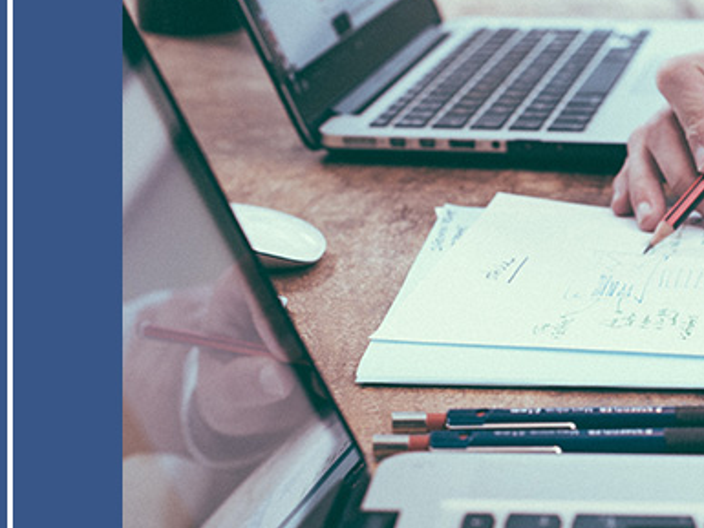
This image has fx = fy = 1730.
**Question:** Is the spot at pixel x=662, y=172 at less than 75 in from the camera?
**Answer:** Yes

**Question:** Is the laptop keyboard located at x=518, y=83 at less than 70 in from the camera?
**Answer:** Yes

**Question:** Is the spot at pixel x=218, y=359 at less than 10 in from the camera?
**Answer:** No

